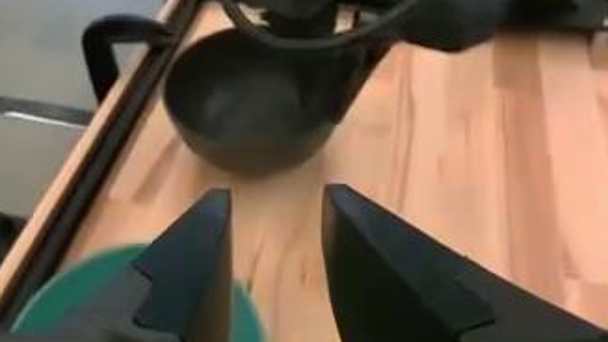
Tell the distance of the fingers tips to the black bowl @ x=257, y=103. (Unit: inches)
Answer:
17.0
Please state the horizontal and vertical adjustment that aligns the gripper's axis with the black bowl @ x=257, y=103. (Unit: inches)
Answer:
0.9 to the right and 4.9 down
